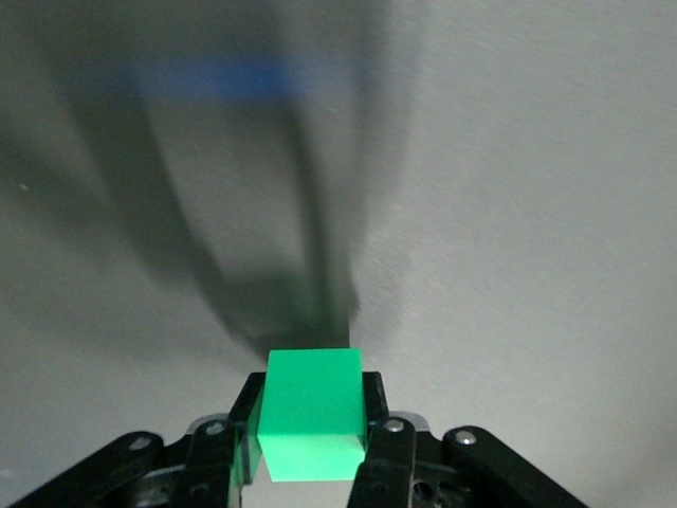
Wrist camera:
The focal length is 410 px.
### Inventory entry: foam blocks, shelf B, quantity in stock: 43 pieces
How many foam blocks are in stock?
The entry lists 43 pieces in stock.

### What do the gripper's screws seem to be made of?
They seem to be made of metal.

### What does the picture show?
A black gripper holds a bright green block above a plain grey surface, with the gripper's shadow cast across it.

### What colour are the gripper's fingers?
Black

### distance camera the point at (227, 322)
[cm]
Close to 15 cm.

